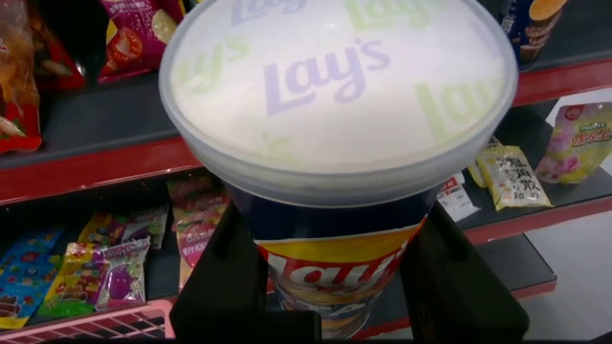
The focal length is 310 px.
Prompt: Depth-wise, which is further back, pixel (46, 287) or the red-edged shelf at pixel (96, 167)?
Response: Pixel (46, 287)

